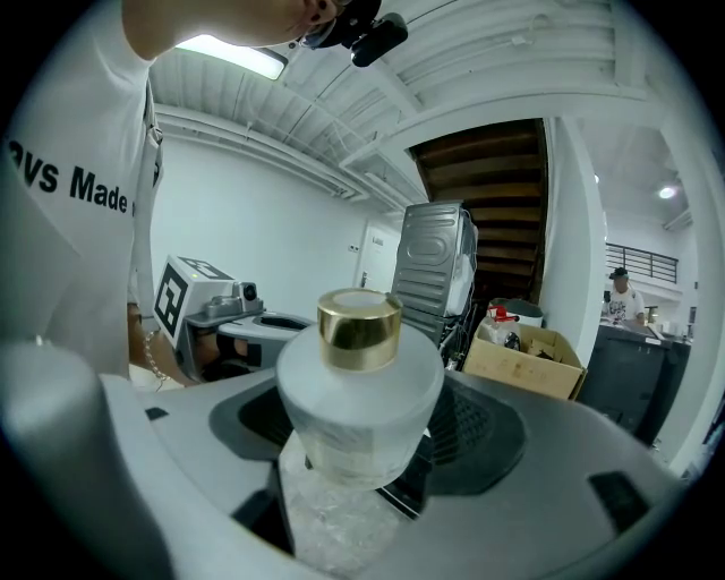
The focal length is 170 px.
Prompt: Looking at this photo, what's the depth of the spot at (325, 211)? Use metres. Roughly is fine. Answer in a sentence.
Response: It's 2.5m away.

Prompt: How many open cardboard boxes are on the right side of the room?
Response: There is one open cardboard box.

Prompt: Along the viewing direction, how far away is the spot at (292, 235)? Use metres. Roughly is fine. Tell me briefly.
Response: 2.2m or so.

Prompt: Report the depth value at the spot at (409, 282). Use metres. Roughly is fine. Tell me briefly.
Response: About 1.3m.

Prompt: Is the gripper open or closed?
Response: Open, around a bottle

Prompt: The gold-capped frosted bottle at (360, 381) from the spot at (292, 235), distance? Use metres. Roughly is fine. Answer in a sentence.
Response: The distance is about 2.5m.

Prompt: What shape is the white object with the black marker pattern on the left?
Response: It is a cube.

